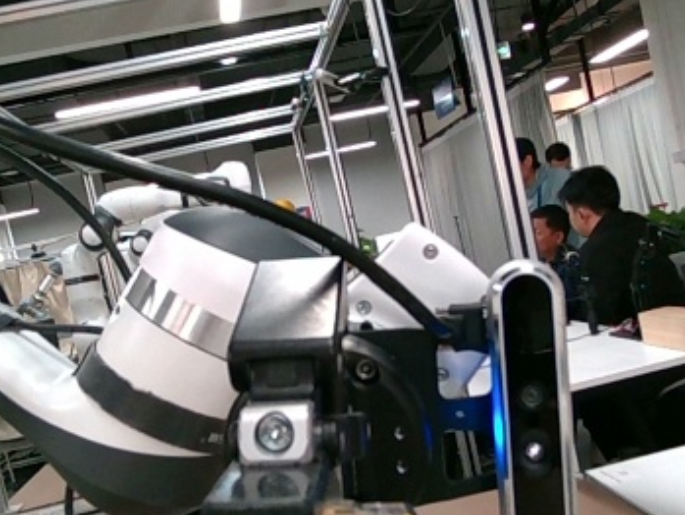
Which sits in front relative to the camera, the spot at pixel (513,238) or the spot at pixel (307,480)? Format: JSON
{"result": "spot at pixel (307,480)"}
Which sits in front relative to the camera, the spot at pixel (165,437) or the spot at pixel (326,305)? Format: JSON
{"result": "spot at pixel (326,305)"}
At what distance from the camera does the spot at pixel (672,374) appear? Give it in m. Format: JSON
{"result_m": 2.23}
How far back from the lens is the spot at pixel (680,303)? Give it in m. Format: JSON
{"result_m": 2.28}
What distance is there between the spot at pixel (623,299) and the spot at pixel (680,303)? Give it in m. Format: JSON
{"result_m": 0.22}
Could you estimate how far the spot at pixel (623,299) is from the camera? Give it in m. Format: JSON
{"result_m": 2.47}
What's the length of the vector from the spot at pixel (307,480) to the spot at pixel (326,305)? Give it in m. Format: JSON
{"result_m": 0.05}
